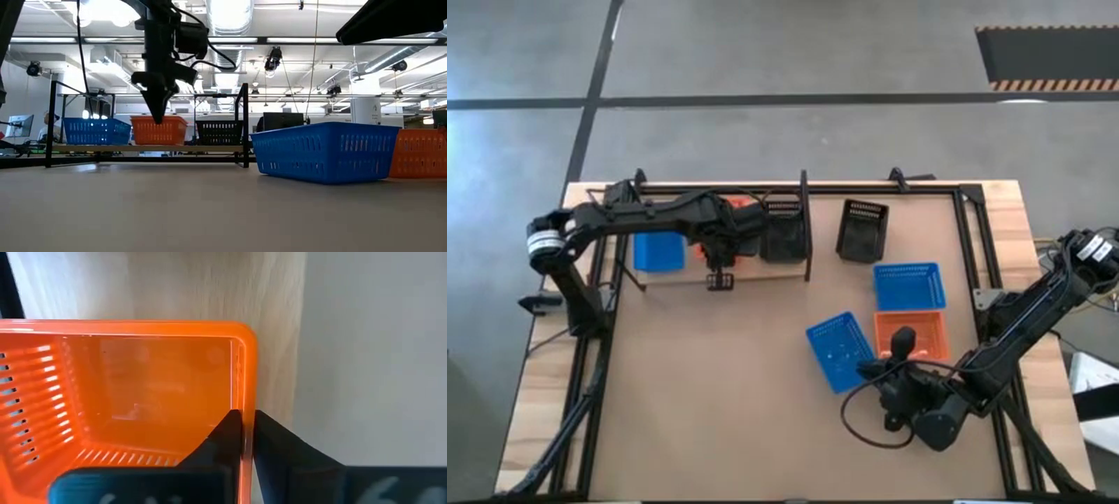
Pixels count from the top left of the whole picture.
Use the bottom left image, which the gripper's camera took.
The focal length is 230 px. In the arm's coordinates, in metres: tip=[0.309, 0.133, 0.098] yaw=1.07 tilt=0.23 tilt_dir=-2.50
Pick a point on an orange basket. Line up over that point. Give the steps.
Orange basket: at (140, 392)
Spot straight below the gripper: (259, 376)
Gap right in the picture ≈ -0.098 m
Gap up in the picture ≈ -0.010 m
Picture right, in the arm's axes = (cos(yaw), sin(yaw)) = (cos(1.07), sin(1.07)) = (0.480, 0.877)
Picture up, in the arm's axes = (-sin(yaw), cos(yaw)) = (-0.877, 0.480)
Move = gap right × picture right + gap up × picture up = -0.098 × (0.480, 0.877) + (-0.010) × (-0.877, 0.480) = (-0.038, -0.091) m
New position = tip + move = (0.309, 0.133) + (-0.038, -0.091) = (0.271, 0.042) m
Distance to move = √((-0.038)² + (-0.091)²) = 0.099 m
Lined up to begin with (within 0.02 m)? 0.099 ≥ 0.02, so no
